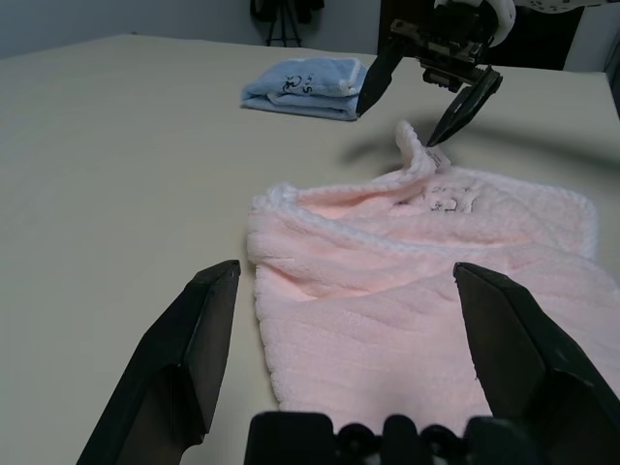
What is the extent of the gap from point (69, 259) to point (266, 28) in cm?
202.2

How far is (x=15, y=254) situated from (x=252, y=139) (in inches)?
9.91

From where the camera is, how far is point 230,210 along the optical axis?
31.8 cm

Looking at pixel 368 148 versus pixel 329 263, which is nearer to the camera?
pixel 329 263

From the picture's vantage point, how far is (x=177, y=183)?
1.176 ft

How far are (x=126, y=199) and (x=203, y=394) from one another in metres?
0.298

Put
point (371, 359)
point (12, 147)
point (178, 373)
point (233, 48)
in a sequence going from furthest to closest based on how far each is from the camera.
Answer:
point (233, 48) → point (12, 147) → point (371, 359) → point (178, 373)

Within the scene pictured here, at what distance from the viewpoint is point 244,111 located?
51.7 cm

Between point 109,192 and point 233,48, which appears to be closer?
point 109,192

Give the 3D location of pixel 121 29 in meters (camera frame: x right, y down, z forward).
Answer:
(-0.570, -0.627, 1.136)

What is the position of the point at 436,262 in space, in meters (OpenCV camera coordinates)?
(0.085, 0.017, 0.260)

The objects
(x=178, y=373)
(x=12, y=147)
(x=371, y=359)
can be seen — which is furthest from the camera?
(x=12, y=147)

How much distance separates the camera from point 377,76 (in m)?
0.333

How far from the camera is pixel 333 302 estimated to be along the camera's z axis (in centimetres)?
22.9

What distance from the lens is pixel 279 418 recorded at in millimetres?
63

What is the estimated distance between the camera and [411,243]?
273mm

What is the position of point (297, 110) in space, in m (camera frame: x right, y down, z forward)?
(-0.017, -0.165, 0.497)

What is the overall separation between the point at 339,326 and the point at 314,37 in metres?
2.014

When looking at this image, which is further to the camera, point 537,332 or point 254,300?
point 254,300

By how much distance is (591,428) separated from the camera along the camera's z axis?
6.7 centimetres

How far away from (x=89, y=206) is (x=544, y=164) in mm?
429

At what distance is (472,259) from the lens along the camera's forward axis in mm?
260

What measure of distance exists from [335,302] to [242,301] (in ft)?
0.187
